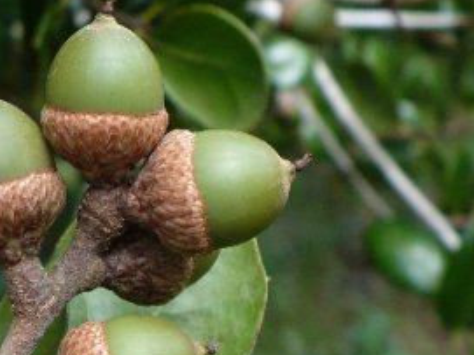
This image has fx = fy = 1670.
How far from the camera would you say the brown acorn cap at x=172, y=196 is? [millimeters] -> The brown acorn cap at x=172, y=196 sits about 183 millimeters away.
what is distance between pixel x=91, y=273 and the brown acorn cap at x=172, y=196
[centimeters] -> I'd say 1.5 centimeters.
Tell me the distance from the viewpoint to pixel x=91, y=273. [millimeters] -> The camera is 192 millimeters from pixel x=91, y=273.
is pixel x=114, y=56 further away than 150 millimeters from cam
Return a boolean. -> True
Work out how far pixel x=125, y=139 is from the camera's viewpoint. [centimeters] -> 18.5 centimeters, roughly.
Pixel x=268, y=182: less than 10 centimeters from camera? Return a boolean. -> False
